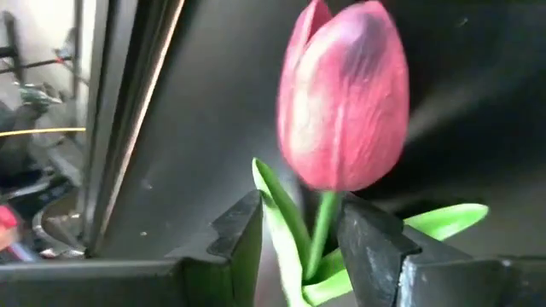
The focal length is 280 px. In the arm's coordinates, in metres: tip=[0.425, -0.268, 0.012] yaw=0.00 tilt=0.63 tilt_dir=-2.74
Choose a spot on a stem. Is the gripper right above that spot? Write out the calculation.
Stem: pixel (320, 230)
Spot straight below the gripper: (305, 200)
Error right in the image ≈ 0.009 m
Error up in the image ≈ -0.008 m
Image right, in the arm's axes = (cos(yaw), sin(yaw)) = (cos(0.00), sin(0.00)) = (1.000, 0.000)
Image up, in the arm's axes = (-sin(yaw), cos(yaw)) = (0.000, 1.000)
Move = error right × image right + error up × image up = 0.009 × (1.000, 0.000) + (-0.008) × (0.000, 1.000) = (0.009, -0.008) m
Goal = tip + move = (0.425, -0.268) + (0.009, -0.008) = (0.434, -0.276) m
Distance to move = √(0.009² + (-0.008)²) = 0.012 m
Lined up (within 0.02 m)? 0.012 < 0.02, so yes
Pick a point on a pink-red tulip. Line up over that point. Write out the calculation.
Pink-red tulip: pixel (346, 101)
Spot straight below the gripper: (305, 200)
Error right in the image ≈ 0.016 m
Error up in the image ≈ 0.050 m
Image right, in the arm's axes = (cos(yaw), sin(yaw)) = (cos(0.00), sin(0.00)) = (1.000, 0.000)
Image up, in the arm's axes = (-sin(yaw), cos(yaw)) = (0.000, 1.000)
Move = error right × image right + error up × image up = 0.016 × (1.000, 0.000) + 0.050 × (0.000, 1.000) = (0.016, 0.050) m
Goal = tip + move = (0.425, -0.268) + (0.016, 0.050) = (0.441, -0.218) m
Distance to move = √(0.016² + 0.050²) = 0.052 m
Lined up before the move (within 0.02 m)? 0.052 ≥ 0.02, so no
